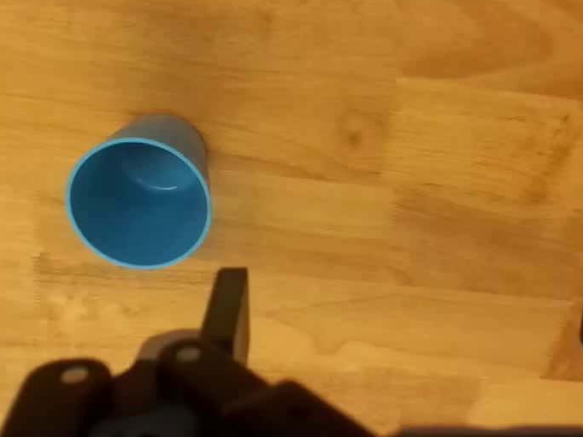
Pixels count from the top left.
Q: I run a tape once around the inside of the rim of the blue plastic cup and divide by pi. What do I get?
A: 0.072 m
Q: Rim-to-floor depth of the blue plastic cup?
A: 0.079 m
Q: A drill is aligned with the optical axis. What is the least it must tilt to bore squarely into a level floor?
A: 26 degrees
